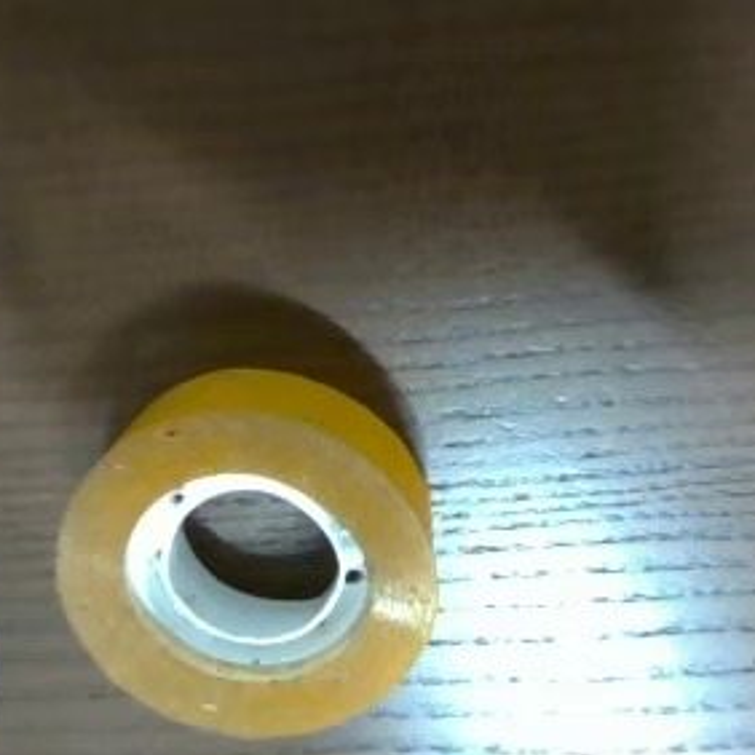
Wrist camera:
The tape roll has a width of 0.054 meters.
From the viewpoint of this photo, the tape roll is 0.132 meters away.
